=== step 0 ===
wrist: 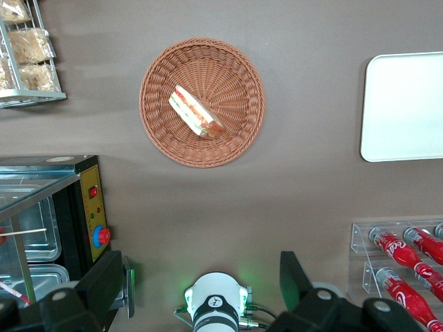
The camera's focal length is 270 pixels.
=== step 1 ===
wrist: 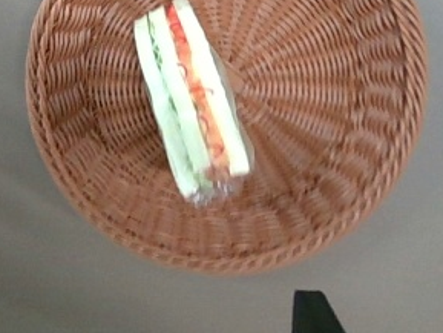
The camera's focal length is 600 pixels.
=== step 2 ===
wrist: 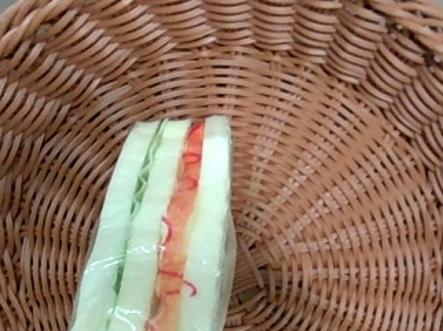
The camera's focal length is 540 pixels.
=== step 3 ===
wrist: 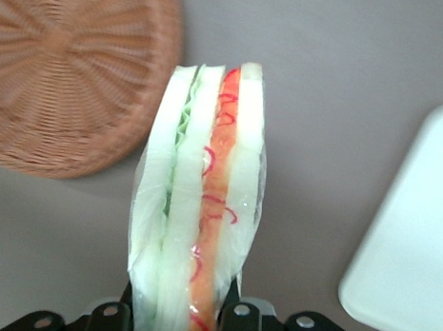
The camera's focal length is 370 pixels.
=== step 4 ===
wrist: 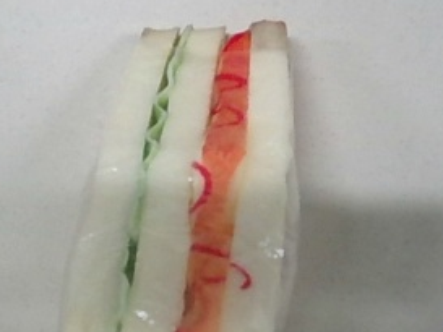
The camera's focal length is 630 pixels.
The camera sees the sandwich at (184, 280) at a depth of 14 cm.
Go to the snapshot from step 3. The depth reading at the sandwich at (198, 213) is 14 cm.
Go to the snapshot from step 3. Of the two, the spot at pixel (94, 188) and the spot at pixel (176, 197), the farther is the spot at pixel (94, 188).
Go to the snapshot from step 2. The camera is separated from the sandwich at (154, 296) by 19 cm.
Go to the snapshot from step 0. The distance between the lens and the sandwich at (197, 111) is 58 cm.
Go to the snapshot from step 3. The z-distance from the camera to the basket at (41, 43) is 41 cm.
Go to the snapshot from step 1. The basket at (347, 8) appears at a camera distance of 46 cm.
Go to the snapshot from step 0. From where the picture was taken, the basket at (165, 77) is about 64 cm away.
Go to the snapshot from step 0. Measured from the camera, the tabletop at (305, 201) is 74 cm away.
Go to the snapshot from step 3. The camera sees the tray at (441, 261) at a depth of 42 cm.
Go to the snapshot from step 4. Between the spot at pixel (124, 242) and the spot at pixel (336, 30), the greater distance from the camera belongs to the spot at pixel (336, 30).
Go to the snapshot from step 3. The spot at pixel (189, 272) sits 13 cm from the camera.
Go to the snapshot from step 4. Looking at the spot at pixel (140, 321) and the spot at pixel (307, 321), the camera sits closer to the spot at pixel (140, 321).
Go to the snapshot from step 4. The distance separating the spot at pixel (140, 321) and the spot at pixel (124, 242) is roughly 2 cm.
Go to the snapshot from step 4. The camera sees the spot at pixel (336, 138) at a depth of 21 cm.
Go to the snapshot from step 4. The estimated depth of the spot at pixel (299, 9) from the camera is 21 cm.
